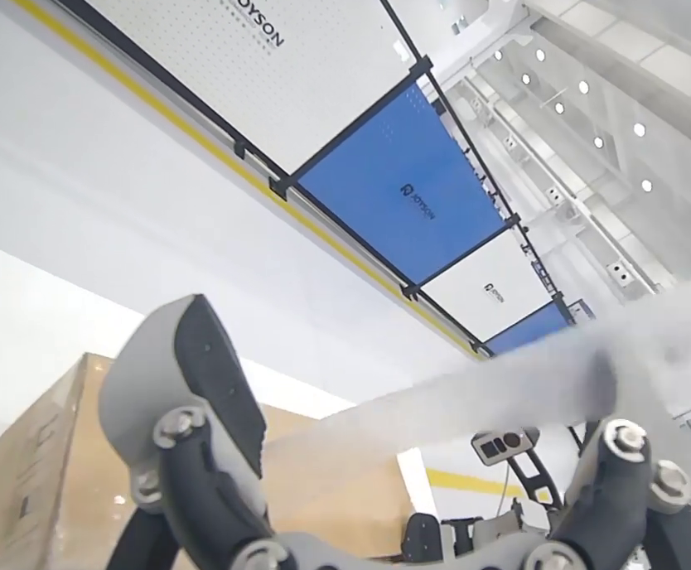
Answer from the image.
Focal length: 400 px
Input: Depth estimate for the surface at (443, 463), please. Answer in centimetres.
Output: Approx. 236.0 cm.
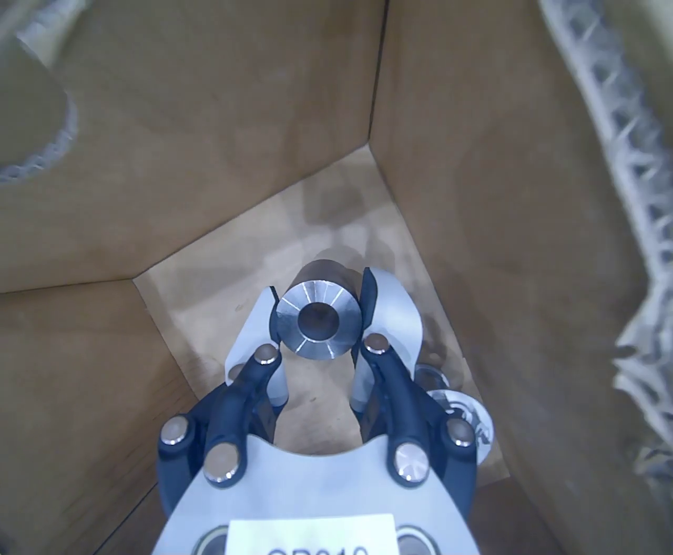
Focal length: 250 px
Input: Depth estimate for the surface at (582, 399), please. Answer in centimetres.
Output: Approx. 7.3 cm.
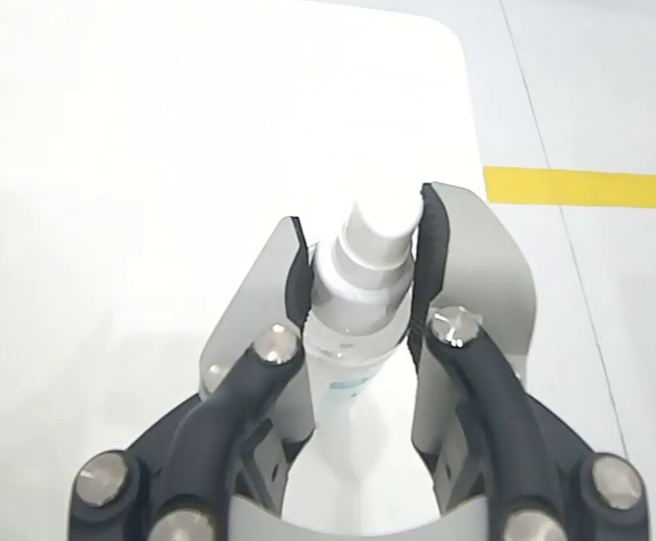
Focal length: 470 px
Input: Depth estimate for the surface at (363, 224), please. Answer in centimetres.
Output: Approx. 9.6 cm.
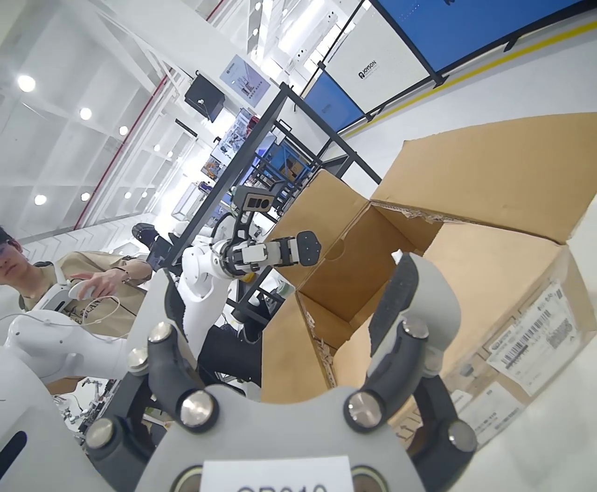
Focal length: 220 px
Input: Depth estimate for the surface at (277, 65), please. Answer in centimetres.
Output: Approx. 448.5 cm.
